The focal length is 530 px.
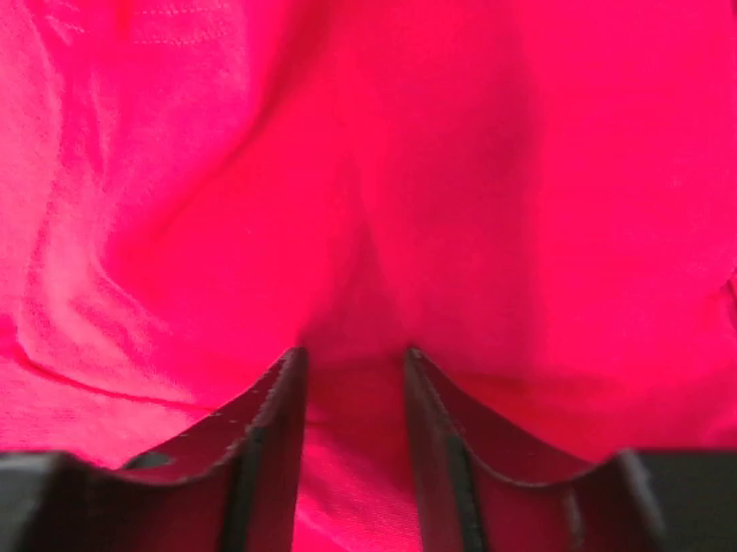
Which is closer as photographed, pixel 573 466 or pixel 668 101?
pixel 573 466

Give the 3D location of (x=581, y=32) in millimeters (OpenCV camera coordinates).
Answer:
(51, -58, 129)

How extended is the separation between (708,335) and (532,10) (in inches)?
3.70

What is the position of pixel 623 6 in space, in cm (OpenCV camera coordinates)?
(6.0, -6.3, 12.6)

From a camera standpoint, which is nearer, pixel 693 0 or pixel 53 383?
pixel 693 0

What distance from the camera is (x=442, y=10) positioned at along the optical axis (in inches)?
5.15

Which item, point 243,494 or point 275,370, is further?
point 275,370

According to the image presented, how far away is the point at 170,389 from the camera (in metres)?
0.151

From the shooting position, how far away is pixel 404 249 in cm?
14.2

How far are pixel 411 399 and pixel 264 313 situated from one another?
47mm

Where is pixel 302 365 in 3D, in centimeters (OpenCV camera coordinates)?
(-1.8, 2.4, 14.0)

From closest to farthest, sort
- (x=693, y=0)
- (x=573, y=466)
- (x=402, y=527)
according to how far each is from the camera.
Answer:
(x=573, y=466) < (x=693, y=0) < (x=402, y=527)

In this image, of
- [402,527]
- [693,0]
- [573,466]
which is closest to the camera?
[573,466]

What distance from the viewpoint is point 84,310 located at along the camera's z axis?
151 mm

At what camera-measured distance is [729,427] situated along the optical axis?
141 millimetres

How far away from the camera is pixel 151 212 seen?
140mm

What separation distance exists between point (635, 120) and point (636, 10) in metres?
0.025

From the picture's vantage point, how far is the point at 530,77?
5.20 inches

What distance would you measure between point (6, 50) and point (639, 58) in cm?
16.7

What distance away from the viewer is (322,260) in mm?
144

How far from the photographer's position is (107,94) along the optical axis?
0.143 m

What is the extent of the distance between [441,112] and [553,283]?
2.07 inches
